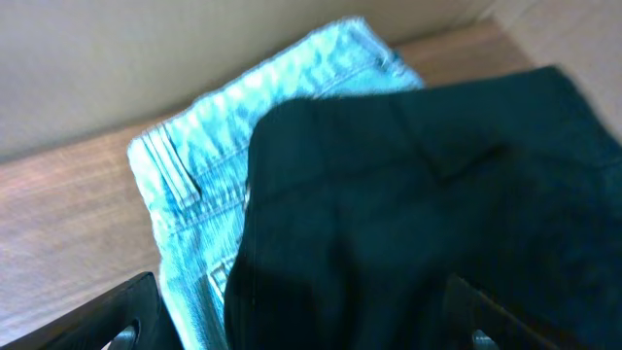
A card covers exactly one half of the image, right or left. Which half must it be if the denim @ 189,155 is showing? Right.
Would someone who claims the black garment @ 420,185 lies right of the image centre be mistaken? No.
